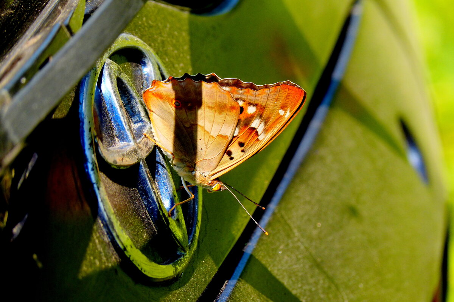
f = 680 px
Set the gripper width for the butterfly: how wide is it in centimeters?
4.4 cm.
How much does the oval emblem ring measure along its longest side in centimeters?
5.6 cm.
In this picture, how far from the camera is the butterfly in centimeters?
18.9 cm.
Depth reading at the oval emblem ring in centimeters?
16.1 cm.
